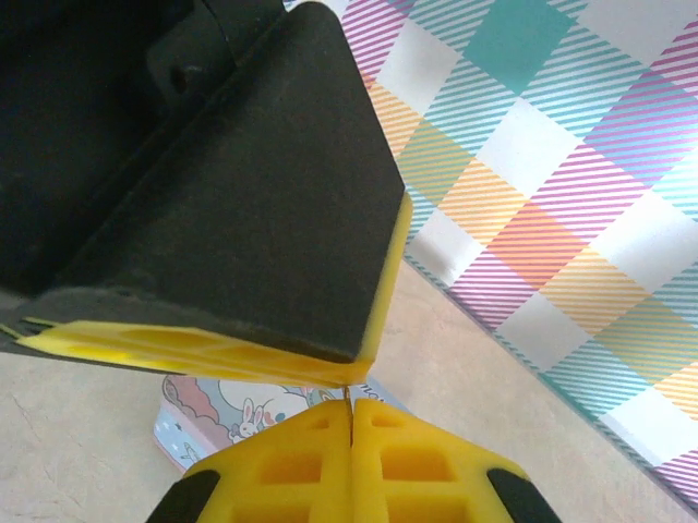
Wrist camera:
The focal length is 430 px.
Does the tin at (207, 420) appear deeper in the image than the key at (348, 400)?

Yep

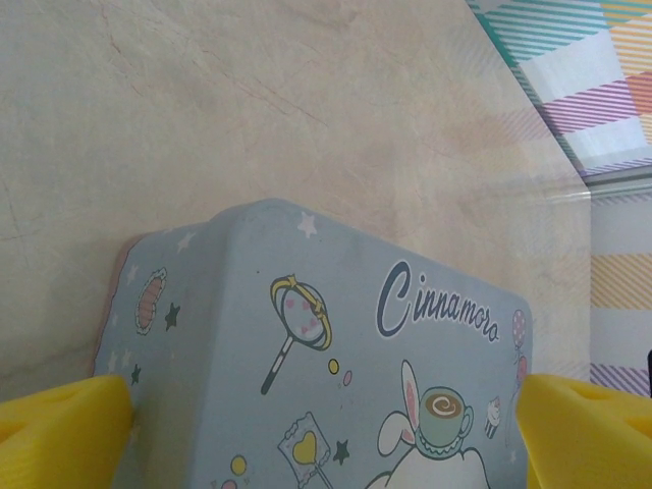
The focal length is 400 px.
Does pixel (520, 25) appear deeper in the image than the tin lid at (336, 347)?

Yep

